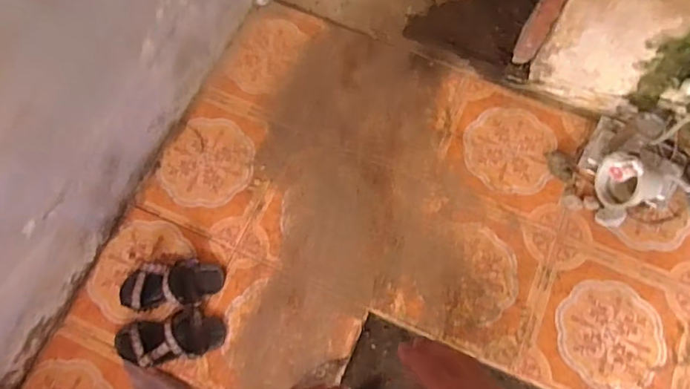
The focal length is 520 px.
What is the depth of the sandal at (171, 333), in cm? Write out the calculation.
Opposite edges: (115, 349), (226, 323)
Real size: about 28.6 cm
Size in the image = sqrt((226 - 115)^2 + (349 - 323)^2) = 114 px
Depth = focal length * real size / size in the image = 520 * 28.6 / 114 = 130.5 cm
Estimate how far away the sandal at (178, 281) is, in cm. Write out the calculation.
Opposite edges: (119, 290), (225, 276)
Real size: about 28.1 cm
Size in the image = sqrt((225 - 119)^2 + (290 - 276)^2) = 107 px
Depth = focal length * real size / size in the image = 520 * 28.1 / 107 = 136.6 cm
